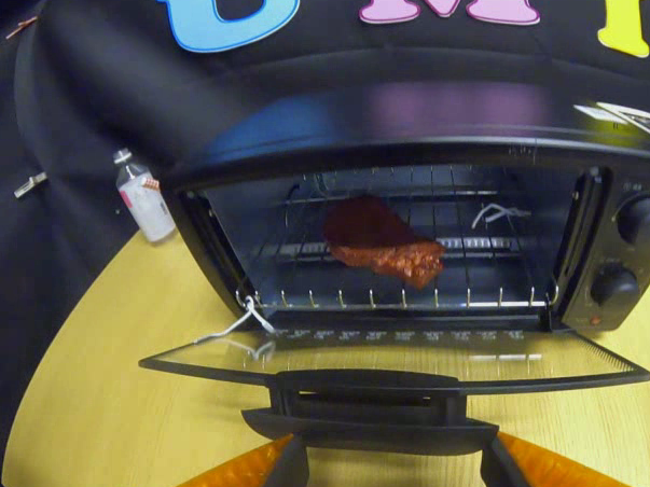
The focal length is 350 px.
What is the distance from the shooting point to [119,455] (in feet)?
0.783

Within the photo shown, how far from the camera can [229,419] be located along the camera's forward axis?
0.246 metres

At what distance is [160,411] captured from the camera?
27.1 centimetres

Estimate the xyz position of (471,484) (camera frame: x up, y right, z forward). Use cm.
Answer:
(-17.2, 8.6, 15.7)

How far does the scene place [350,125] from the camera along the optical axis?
20.4cm

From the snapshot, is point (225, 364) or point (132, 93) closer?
point (225, 364)

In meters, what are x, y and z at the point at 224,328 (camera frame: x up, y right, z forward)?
(-0.095, -0.105, 0.344)

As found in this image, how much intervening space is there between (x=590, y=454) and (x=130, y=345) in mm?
467

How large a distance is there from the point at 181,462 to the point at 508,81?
839mm

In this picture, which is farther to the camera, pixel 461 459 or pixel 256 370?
pixel 256 370

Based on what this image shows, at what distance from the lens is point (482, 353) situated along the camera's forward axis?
243 mm

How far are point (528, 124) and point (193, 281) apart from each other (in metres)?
0.405

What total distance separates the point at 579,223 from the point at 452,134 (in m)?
0.097

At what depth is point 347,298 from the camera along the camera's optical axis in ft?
0.954

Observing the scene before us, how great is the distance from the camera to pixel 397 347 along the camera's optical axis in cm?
27.2

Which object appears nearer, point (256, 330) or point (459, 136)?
point (459, 136)

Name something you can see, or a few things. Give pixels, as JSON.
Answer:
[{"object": "silver wire rack", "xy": [401, 269]}, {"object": "black toaster oven", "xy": [433, 221]}]

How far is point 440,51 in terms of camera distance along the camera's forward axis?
0.573m
